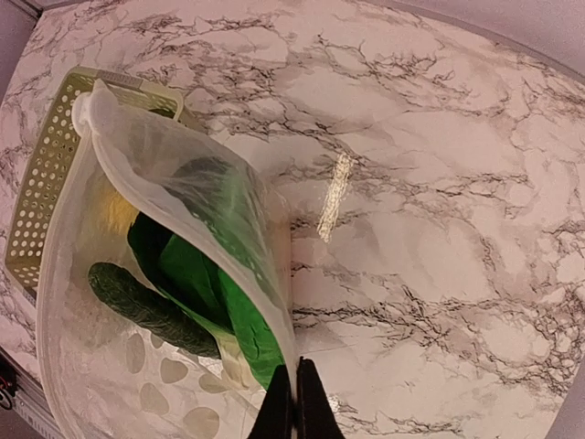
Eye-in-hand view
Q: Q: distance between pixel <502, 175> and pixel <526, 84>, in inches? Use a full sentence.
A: Pixel <526, 84> lies at a distance from pixel <502, 175> of about 5.4 inches.
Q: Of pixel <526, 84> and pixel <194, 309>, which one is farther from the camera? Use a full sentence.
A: Checking pixel <194, 309> against pixel <526, 84>, the farther from the camera turns out to be pixel <526, 84>.
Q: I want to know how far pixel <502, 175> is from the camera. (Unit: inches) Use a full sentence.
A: Relative to the camera, pixel <502, 175> sits at a depth of 11.8 inches.
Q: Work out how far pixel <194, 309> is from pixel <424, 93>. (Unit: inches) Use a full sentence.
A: The estimated distance from pixel <424, 93> to pixel <194, 309> is 13.1 inches.
